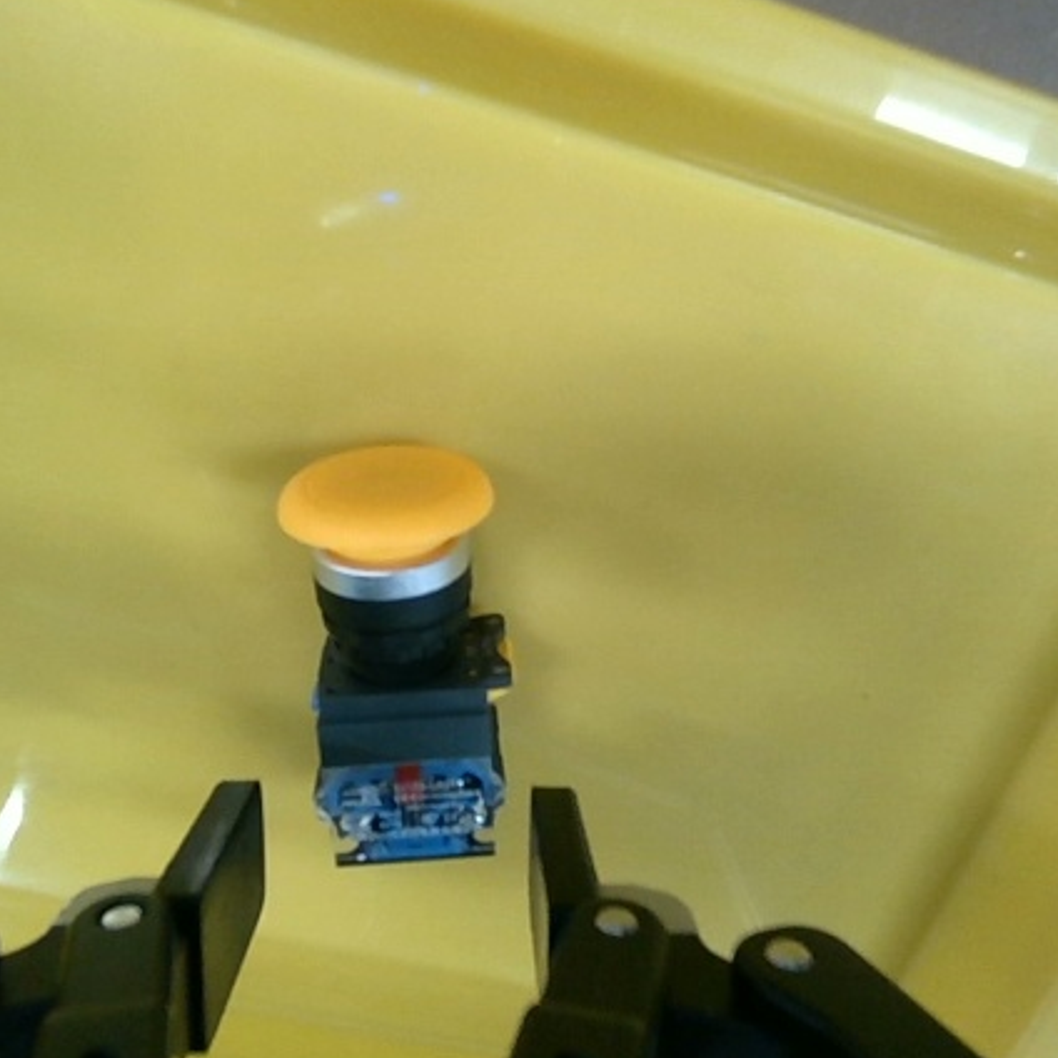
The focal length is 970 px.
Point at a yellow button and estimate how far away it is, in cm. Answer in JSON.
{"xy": [385, 505], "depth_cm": 16.9}
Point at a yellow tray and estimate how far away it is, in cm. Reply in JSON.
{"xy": [101, 205], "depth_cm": 17.5}
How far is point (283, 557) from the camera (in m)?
0.20
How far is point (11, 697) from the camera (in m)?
0.21
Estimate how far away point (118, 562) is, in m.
0.20
